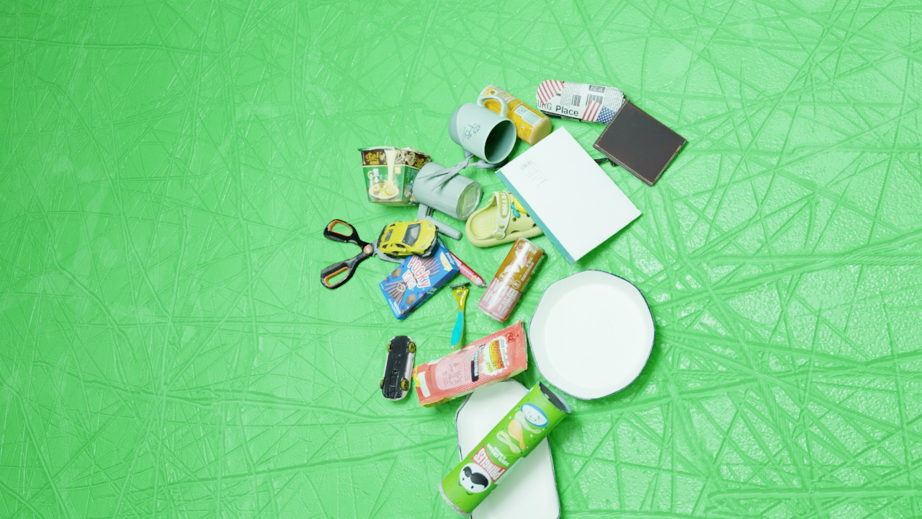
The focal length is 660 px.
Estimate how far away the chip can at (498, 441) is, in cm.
103.8
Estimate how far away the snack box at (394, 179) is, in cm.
128.6
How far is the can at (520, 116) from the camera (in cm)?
122.0
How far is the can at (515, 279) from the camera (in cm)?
114.6
